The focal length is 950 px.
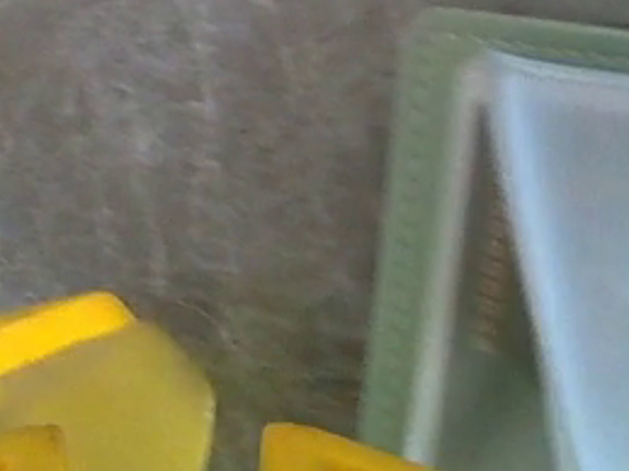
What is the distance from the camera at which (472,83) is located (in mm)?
123

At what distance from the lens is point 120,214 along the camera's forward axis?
0.606 feet

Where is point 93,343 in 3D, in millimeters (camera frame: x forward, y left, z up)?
(118, 28, -13)

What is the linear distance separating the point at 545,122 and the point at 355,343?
0.165ft

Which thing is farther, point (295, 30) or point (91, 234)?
point (91, 234)

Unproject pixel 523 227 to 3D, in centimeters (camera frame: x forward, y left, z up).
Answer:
(11.6, -2.4, 0.1)

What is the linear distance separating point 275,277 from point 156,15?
5.3 cm

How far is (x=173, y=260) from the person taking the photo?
17.5 centimetres

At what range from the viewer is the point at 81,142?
0.191 meters

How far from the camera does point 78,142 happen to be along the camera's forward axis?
0.192 metres

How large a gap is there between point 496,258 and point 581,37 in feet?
0.096

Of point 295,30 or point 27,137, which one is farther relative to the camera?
point 27,137

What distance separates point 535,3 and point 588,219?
0.090 feet

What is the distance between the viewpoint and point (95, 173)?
0.620 feet

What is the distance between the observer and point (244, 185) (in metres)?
0.158

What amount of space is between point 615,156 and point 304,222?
56mm

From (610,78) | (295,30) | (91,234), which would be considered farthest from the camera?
(91,234)

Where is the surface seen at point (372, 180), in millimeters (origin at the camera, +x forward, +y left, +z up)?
(139, -8, 8)

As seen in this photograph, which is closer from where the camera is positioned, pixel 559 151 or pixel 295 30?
pixel 559 151

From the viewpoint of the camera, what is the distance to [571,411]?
4.63 inches

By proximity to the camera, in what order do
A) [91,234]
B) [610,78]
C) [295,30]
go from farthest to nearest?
1. [91,234]
2. [295,30]
3. [610,78]

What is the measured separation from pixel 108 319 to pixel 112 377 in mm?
55

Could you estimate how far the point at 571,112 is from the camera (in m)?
0.108
